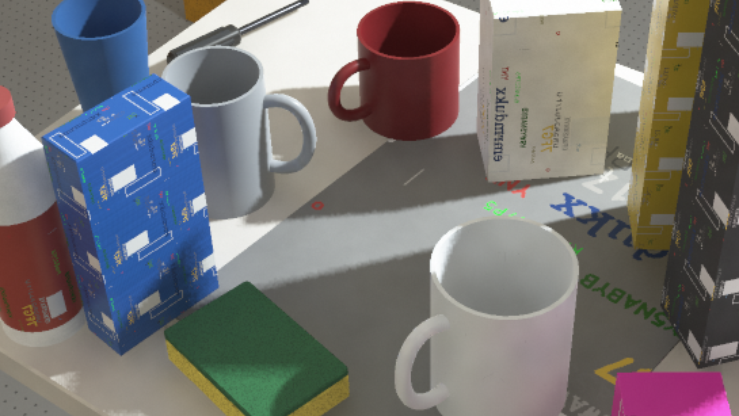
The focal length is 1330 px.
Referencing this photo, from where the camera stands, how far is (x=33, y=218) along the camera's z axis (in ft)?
2.77

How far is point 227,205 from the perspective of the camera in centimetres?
100.0

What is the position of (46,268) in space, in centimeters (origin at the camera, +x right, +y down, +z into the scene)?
(-21.3, 4.0, 87.6)

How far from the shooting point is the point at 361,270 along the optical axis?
3.153 feet

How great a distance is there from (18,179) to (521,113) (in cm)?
37.1

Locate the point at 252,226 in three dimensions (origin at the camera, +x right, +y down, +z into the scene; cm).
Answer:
(-8.8, 1.4, 100.2)

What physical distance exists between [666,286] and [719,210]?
12.0 cm

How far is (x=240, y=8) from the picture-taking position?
4.011 feet

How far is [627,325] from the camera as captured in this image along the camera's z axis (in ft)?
3.00

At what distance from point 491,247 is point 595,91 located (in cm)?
19.0

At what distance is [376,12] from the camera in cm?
106.8

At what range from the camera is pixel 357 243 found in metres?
0.98

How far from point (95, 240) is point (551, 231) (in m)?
0.28

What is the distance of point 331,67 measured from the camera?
3.775ft
